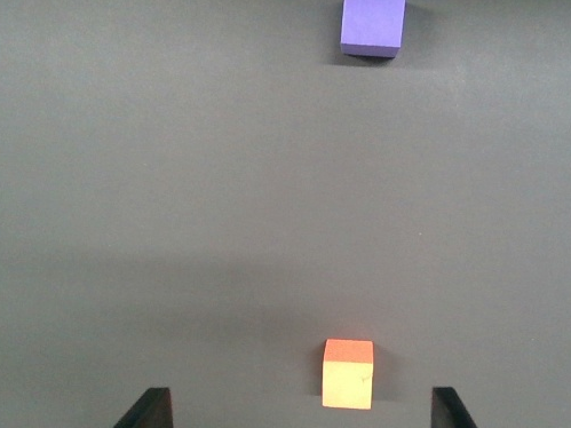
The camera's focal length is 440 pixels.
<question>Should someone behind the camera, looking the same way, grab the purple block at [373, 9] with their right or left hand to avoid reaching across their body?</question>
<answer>Right</answer>
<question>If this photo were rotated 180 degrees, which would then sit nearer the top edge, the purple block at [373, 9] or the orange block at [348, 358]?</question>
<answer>The orange block</answer>
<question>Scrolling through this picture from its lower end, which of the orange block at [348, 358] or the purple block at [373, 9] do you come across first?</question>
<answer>The orange block</answer>
